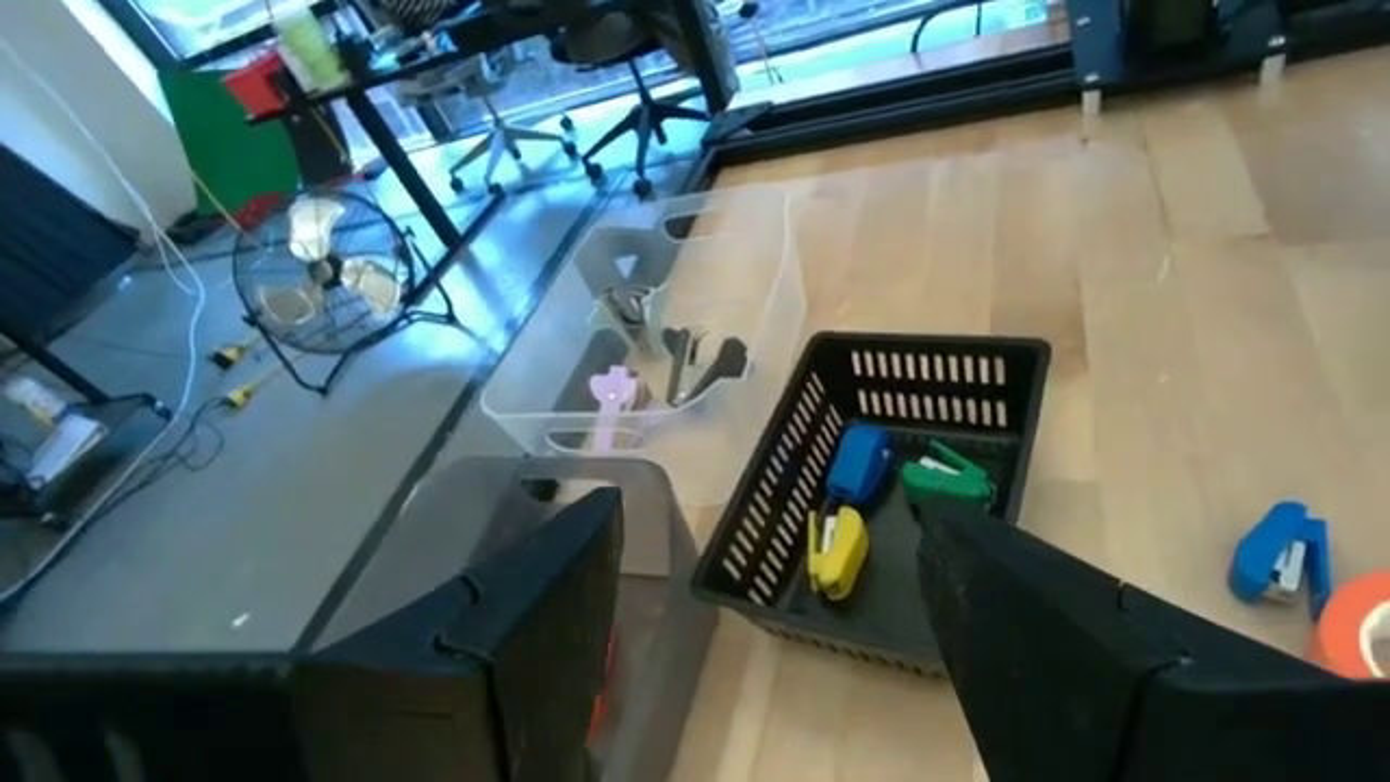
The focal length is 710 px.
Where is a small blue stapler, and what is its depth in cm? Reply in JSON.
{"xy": [1282, 550], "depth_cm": 25.1}
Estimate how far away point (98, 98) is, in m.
3.811
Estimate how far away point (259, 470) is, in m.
2.249
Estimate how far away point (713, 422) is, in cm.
42.0
